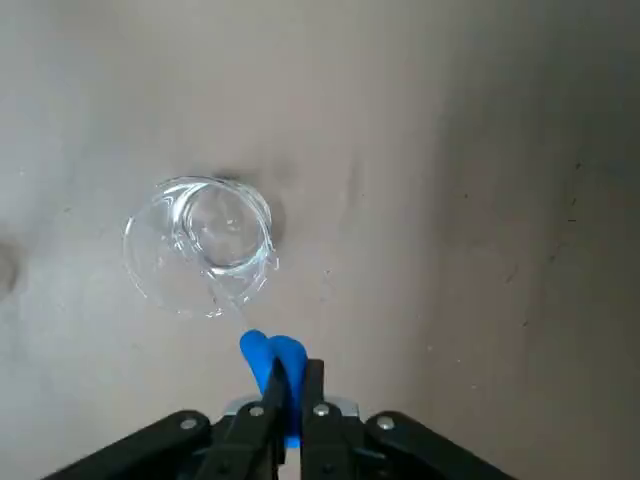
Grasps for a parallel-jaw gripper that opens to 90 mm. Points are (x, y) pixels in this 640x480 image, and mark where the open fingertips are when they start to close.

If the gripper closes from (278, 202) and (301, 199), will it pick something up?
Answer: No

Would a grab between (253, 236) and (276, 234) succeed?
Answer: Yes

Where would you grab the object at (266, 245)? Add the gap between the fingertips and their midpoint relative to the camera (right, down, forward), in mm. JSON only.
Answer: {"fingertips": [[248, 237], [280, 233]], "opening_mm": 30, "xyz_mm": [-53, -6, 364]}

